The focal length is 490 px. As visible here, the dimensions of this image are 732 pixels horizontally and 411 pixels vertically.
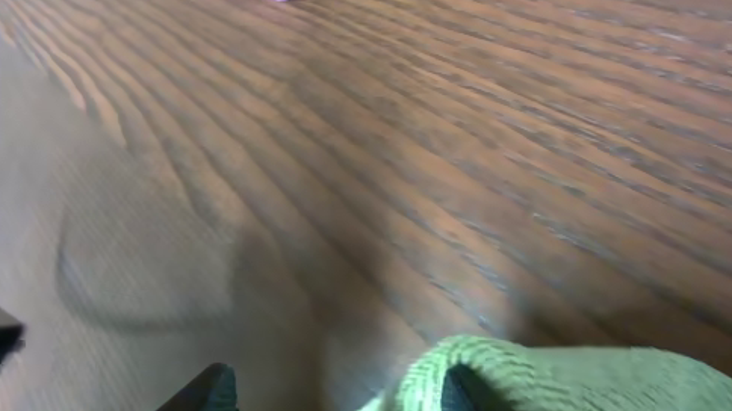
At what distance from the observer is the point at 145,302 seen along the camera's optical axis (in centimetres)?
21.9

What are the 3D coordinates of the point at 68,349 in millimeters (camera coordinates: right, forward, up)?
(-154, 241, -75)

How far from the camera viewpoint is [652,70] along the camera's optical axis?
139 millimetres

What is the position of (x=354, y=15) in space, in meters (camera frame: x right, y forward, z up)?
(-0.005, 0.201, 0.077)

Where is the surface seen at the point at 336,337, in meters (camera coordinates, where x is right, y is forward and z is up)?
(-0.010, 0.165, -0.045)

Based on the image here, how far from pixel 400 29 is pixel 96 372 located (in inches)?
8.18

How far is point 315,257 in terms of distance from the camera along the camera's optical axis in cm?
17.8

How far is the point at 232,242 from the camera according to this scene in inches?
7.92

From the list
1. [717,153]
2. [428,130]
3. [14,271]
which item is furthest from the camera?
[14,271]

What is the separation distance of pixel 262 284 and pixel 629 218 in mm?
125

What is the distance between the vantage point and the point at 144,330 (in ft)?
0.70

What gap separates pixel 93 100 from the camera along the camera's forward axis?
297 mm

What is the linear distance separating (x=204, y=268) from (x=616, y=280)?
154 millimetres

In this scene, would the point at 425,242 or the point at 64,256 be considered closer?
the point at 425,242

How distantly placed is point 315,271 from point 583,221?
0.292 ft

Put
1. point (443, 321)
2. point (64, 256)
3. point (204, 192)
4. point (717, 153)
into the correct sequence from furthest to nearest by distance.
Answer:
point (64, 256), point (204, 192), point (443, 321), point (717, 153)

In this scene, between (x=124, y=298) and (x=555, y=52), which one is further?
(x=124, y=298)

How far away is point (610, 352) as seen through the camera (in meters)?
0.11

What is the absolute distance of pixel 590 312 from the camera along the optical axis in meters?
0.13

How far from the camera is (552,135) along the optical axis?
0.15 m

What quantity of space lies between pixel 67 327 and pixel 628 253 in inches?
10.18

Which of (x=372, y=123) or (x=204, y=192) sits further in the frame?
(x=204, y=192)

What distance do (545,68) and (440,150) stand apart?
40mm
